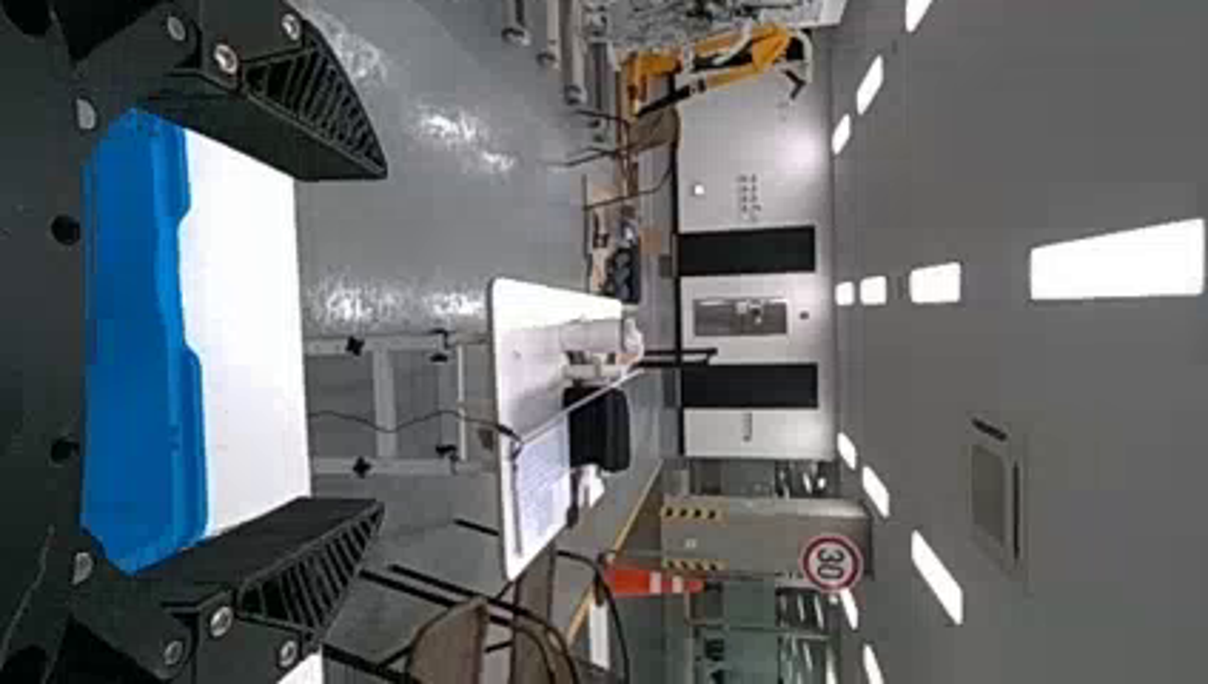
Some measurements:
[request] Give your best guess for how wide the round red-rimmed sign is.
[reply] Approximately 1.5 feet.
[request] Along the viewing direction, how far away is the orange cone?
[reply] Approximately 15.6 feet.
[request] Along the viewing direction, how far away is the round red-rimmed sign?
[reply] Approximately 15.3 feet.
